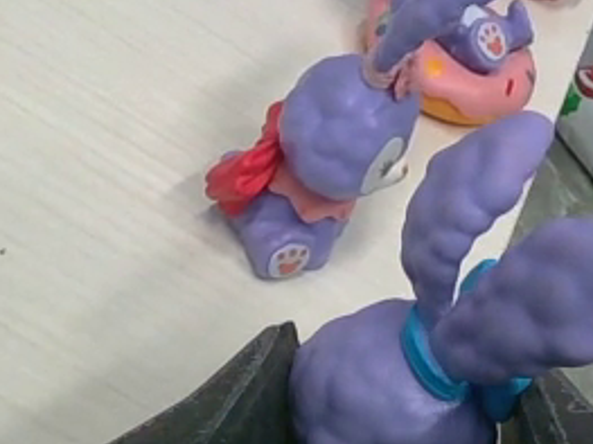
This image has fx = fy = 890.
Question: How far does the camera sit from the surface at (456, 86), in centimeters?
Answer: The depth is 26.9 centimeters.

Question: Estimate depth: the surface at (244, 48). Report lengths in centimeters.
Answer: Approximately 27.0 centimeters.

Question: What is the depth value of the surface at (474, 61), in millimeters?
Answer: Looks like 267 millimeters.

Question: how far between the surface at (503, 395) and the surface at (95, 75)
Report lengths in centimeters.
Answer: They're about 15.9 centimeters apart.

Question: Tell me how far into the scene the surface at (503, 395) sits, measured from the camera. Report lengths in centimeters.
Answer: That's 11.6 centimeters.

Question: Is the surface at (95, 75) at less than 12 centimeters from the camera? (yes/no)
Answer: No.

